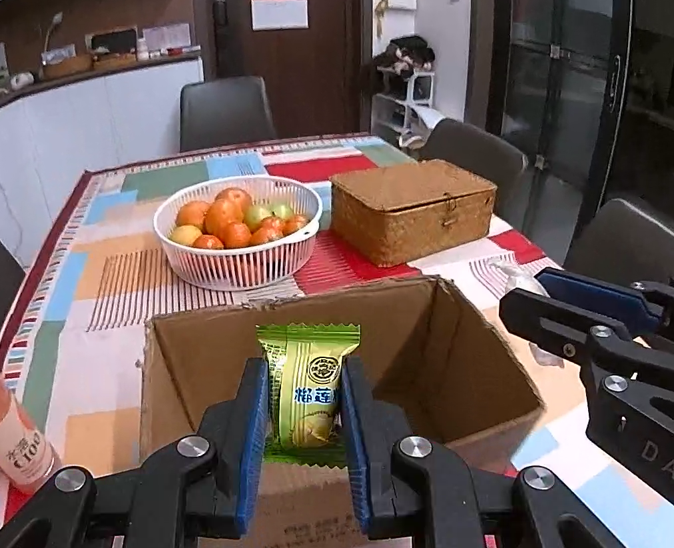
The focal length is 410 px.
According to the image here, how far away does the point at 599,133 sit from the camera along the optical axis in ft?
4.136

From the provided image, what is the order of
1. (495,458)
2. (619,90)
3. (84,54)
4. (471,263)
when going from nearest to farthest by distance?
(495,458), (471,263), (619,90), (84,54)

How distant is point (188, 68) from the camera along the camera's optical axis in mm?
1619

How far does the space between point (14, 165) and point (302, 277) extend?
1556mm

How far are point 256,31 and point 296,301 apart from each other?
225.9 centimetres

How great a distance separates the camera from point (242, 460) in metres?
0.074

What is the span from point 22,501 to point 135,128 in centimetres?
179.4

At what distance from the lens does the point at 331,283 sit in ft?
1.878

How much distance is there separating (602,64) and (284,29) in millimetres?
1715

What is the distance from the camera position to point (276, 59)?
215.3cm

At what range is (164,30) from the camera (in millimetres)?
1653

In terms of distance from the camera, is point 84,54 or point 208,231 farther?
point 84,54

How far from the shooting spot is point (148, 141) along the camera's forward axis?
1725mm

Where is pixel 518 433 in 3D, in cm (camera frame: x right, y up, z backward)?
(10.9, -9.4, -21.4)

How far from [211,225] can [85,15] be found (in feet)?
6.013

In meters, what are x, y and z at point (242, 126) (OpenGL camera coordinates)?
(-0.379, 0.604, -1.569)

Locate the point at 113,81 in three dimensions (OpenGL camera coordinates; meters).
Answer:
(-1.000, 0.881, -1.510)

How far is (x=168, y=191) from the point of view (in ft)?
2.795

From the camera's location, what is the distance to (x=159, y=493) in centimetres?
6.0

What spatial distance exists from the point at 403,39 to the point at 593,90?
3.929ft

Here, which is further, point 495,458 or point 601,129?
point 601,129

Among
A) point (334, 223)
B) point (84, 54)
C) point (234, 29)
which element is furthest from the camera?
point (234, 29)

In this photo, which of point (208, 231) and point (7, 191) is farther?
point (7, 191)
